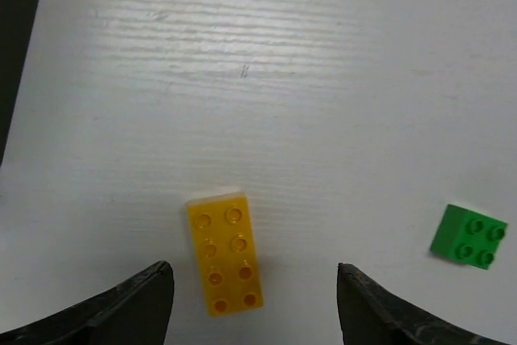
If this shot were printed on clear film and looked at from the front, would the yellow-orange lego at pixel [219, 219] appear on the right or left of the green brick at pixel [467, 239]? Left.
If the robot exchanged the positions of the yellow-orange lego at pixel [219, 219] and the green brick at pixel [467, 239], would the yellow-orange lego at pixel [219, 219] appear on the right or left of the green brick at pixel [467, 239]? Right.
